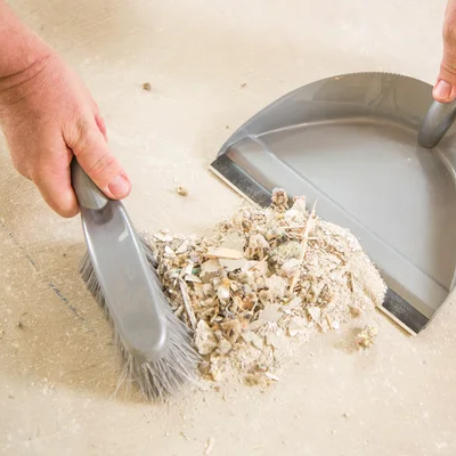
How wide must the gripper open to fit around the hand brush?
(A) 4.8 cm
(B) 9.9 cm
A

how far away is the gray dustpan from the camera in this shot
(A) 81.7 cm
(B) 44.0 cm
A

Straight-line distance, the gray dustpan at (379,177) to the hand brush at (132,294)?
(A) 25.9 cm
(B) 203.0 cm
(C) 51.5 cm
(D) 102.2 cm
A

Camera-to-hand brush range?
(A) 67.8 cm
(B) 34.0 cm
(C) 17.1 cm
A

